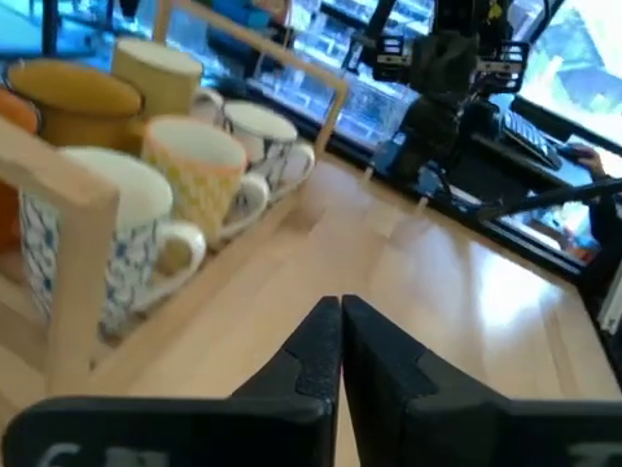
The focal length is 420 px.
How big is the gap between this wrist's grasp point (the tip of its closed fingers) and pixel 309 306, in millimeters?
299

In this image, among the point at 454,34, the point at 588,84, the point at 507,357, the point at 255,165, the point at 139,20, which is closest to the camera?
the point at 255,165

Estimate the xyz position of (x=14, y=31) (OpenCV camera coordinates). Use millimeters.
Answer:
(-2138, -1453, 2942)

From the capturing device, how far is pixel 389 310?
452 mm

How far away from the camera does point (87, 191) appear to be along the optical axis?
0.143 m

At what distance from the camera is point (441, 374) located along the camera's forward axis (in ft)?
0.216

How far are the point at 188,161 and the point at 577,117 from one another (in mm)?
3598

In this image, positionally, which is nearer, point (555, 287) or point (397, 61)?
point (397, 61)

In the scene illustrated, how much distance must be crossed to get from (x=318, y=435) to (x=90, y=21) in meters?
4.169

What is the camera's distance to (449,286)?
1.813ft

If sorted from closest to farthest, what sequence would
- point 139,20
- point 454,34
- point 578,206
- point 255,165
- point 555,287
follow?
point 255,165, point 454,34, point 555,287, point 578,206, point 139,20

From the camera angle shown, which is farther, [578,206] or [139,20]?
[139,20]

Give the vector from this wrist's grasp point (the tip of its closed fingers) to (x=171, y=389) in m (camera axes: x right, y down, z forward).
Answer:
(-0.100, 0.085, 0.167)

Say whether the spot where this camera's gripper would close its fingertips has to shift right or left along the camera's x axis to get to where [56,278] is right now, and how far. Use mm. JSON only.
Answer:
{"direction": "left", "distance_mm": 104}

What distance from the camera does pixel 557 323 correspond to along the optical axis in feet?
1.948

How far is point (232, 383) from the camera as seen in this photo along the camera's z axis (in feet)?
0.986

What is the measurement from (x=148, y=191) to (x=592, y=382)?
0.544 metres

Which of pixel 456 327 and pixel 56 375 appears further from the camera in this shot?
pixel 456 327

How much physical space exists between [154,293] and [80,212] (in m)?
0.155

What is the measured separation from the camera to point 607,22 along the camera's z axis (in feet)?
9.432

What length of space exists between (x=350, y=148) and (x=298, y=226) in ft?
1.041

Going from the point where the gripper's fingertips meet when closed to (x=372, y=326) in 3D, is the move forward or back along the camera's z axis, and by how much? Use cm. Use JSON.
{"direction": "back", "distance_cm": 2.4}

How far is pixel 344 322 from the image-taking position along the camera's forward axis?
90 millimetres

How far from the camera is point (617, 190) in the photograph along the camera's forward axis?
0.665 m

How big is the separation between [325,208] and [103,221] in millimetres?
445

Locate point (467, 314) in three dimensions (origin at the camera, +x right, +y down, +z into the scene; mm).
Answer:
(189, 99, 513)

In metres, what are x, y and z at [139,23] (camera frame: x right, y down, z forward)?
(-1.462, -1.778, 3.513)
